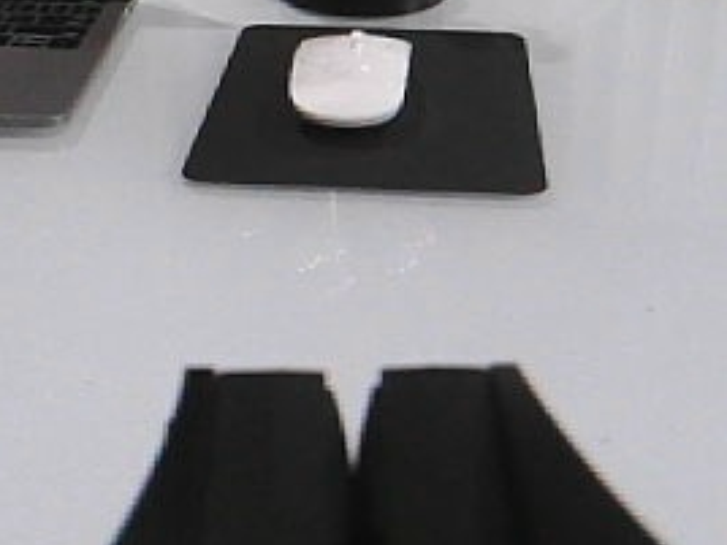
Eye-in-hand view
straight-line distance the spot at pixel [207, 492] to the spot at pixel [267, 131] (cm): 55
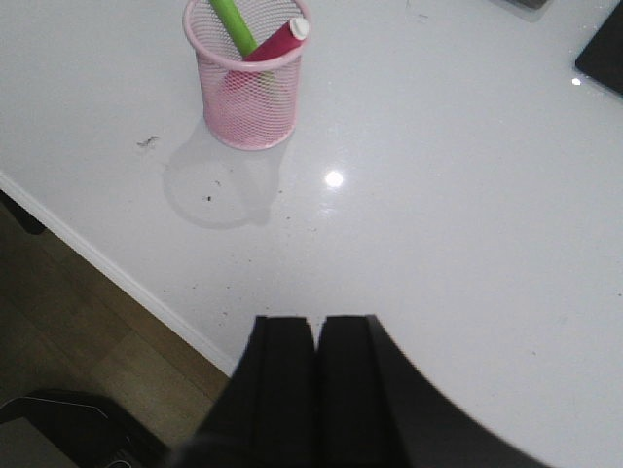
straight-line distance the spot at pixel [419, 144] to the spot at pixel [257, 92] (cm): 16
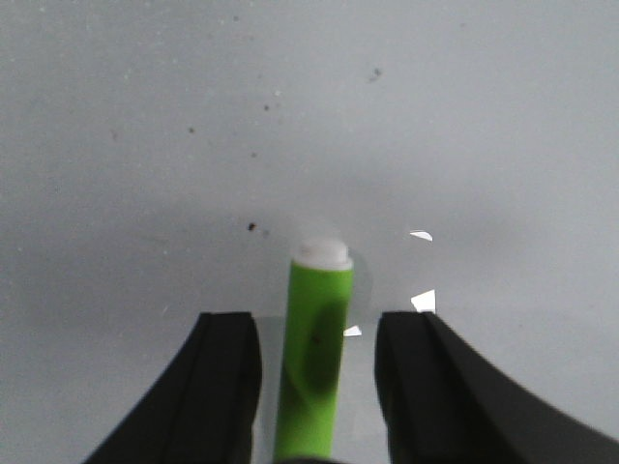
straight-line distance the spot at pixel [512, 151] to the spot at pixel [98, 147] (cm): 11
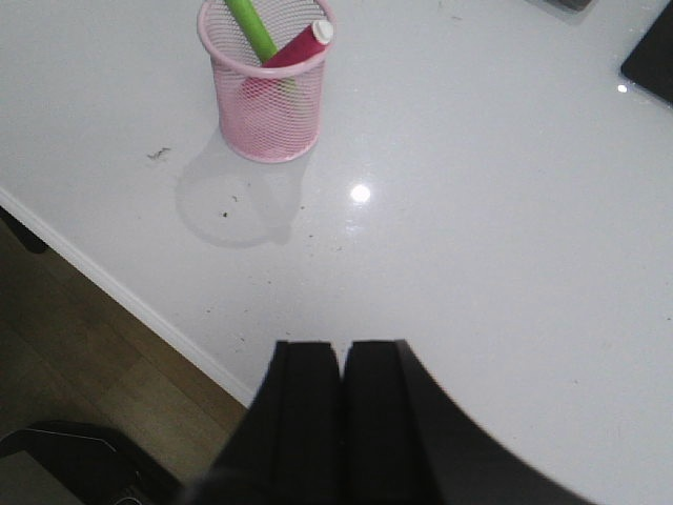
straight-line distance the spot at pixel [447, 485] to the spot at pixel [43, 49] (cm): 49
